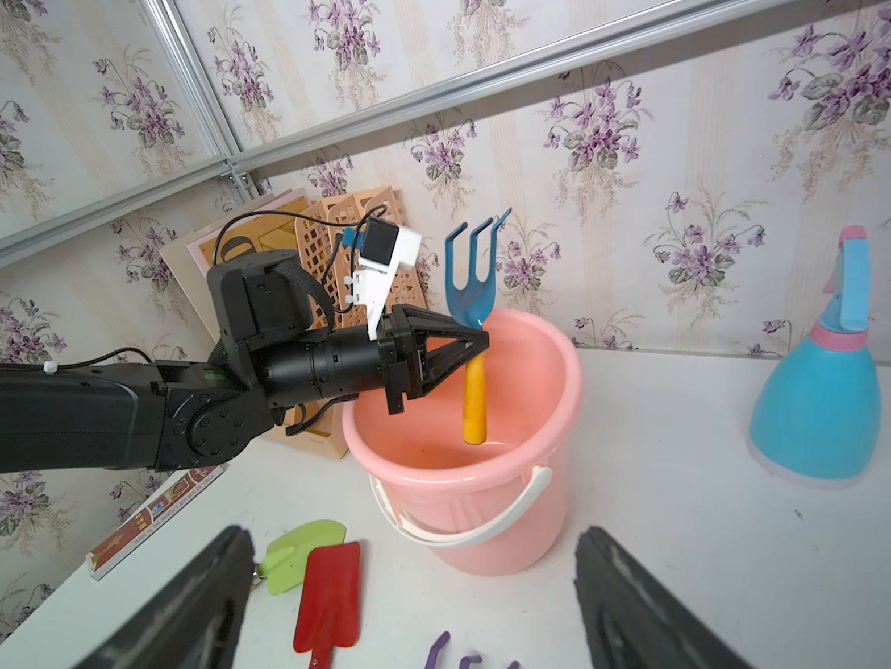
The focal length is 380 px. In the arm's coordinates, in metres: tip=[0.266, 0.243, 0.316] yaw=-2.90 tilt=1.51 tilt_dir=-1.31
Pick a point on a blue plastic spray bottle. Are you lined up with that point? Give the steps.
Blue plastic spray bottle: at (816, 409)
Going straight down, the gripper lands: below the image
Offset right in the image ≈ 0.305 m
Offset up in the image ≈ 0.205 m
Image right, in the arm's axes = (cos(yaw), sin(yaw)) = (cos(-2.90), sin(-2.90)) = (-0.971, -0.239)
Image up, in the arm's axes = (-sin(yaw), cos(yaw)) = (0.239, -0.971)
Move = offset right × image right + offset up × image up = 0.305 × (-0.971, -0.239) + 0.205 × (0.239, -0.971) = (-0.247, -0.272) m
Target = tip + move = (0.266, 0.243) + (-0.247, -0.272) = (0.019, -0.029) m
Length of the move = √((-0.247)² + (-0.272)²) = 0.367 m
Lined up (within 0.02 m)? 0.367 ≥ 0.02, so no
